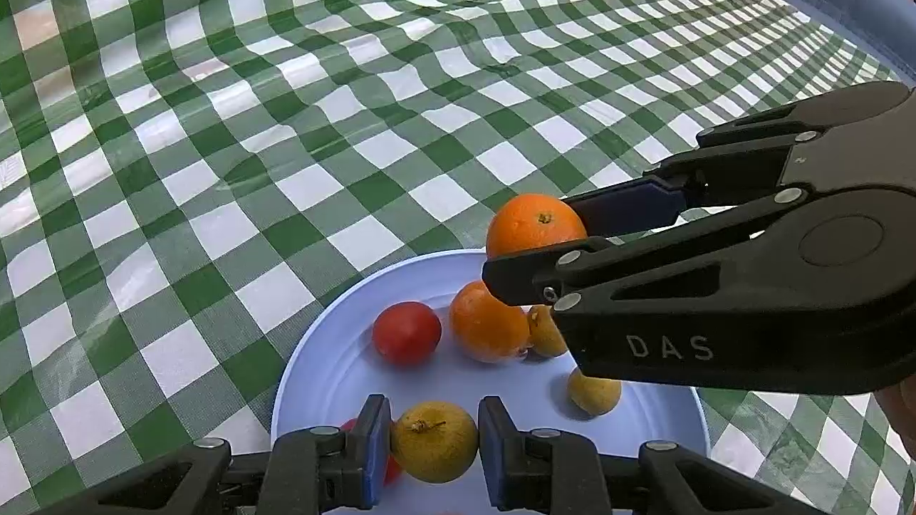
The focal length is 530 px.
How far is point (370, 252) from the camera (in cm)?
30.0
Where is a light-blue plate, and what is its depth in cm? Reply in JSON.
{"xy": [317, 347], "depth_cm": 23.9}
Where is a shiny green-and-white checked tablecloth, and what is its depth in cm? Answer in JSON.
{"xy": [167, 126], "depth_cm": 34.1}
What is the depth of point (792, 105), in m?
0.15
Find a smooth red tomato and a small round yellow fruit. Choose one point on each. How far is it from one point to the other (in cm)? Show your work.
Smooth red tomato: pixel (407, 333), depth ≈ 24.9 cm
Small round yellow fruit: pixel (436, 441), depth ≈ 13.6 cm
Offset across the image ≈ 2.2 cm
Depth offset = 24.9 − 13.6 = 11.3 cm
Distance = √(offset across the image² + depth offset²) = √(2.2² + 11.3²) = 11.5 cm
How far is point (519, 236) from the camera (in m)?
0.18
